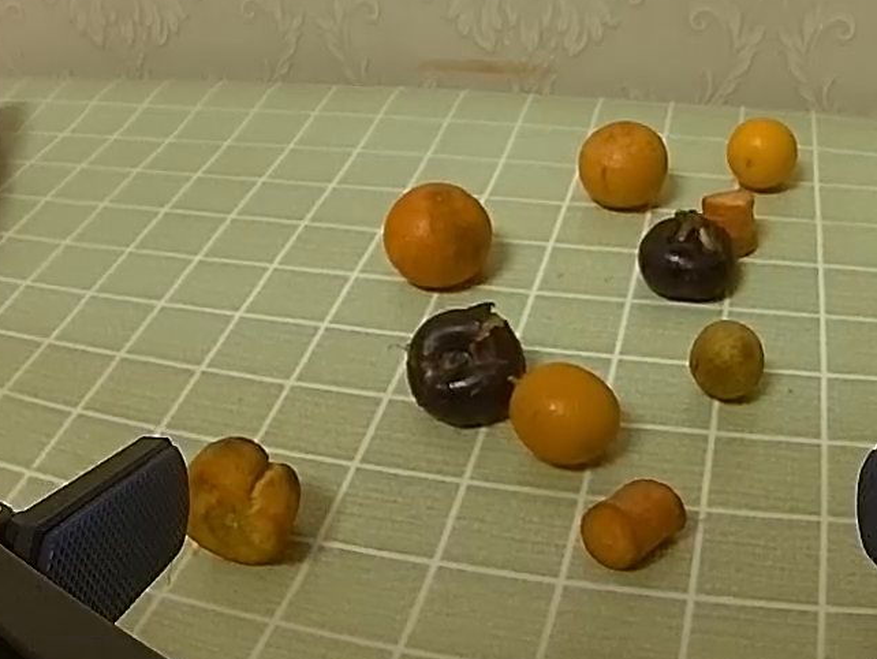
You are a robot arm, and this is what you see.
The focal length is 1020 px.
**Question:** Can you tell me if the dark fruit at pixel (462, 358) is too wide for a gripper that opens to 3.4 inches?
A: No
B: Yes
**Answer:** A

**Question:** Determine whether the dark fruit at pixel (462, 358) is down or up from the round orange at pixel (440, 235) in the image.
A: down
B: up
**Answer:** A

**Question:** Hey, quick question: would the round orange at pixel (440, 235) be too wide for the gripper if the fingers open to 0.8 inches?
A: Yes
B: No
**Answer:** A

